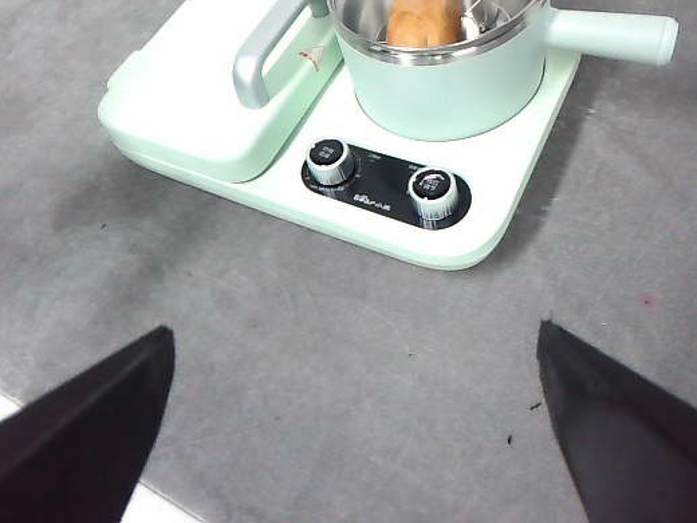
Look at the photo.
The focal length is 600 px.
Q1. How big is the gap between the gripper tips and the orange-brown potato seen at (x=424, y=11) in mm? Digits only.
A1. 339

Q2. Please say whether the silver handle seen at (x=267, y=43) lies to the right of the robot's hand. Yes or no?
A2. No.

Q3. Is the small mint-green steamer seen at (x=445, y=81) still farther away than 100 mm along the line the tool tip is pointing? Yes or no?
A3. Yes.

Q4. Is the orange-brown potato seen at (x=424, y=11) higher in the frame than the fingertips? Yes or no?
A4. Yes.

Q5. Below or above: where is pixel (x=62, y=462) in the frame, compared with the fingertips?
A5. Below.

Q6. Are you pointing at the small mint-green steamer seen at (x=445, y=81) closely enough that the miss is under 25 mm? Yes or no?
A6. No.

